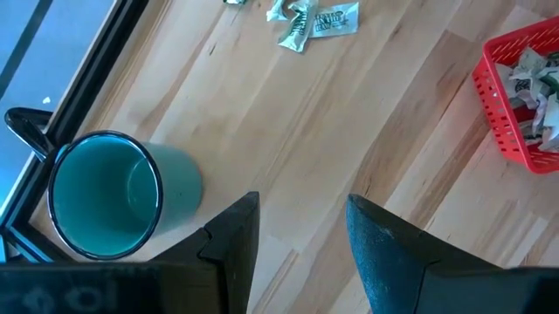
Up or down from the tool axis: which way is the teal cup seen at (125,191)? Down
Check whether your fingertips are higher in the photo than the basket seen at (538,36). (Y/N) N
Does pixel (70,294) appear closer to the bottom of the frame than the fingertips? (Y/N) Y
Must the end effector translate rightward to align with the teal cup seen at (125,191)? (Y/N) N
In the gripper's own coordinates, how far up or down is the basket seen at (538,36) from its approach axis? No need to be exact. Up by 7cm
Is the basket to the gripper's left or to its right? Right
